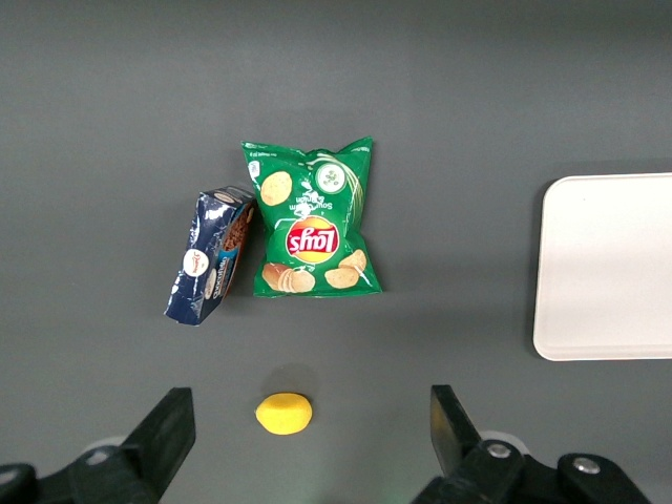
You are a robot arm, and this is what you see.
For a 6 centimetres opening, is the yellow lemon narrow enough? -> no
